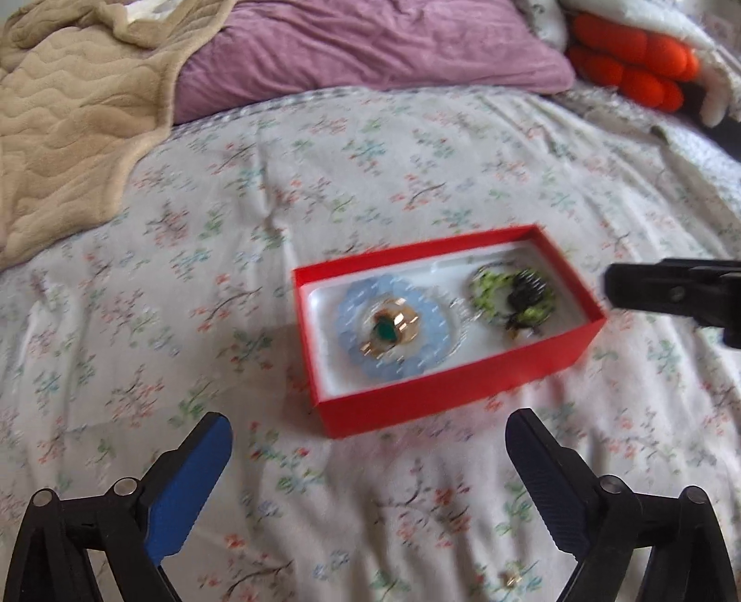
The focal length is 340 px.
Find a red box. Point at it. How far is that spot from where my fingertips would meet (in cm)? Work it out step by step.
Where the fingertips would meet: pixel (370, 400), depth ≈ 13.1 cm
Red box: pixel (428, 393), depth ≈ 17.4 cm
Ahead = object depth − fingertip depth = 17.4 − 13.1 = 4.3 cm
Right of the fingertips ≈ 3.0 cm
Down from the fingertips ≈ 0.9 cm
Straight-line distance = √(ahead² + right² + down²) = √(4.3² + 3.0² + 0.9²) = 5.3 cm
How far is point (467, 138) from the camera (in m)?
0.361
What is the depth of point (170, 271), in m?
0.281
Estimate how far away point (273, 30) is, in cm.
42.1
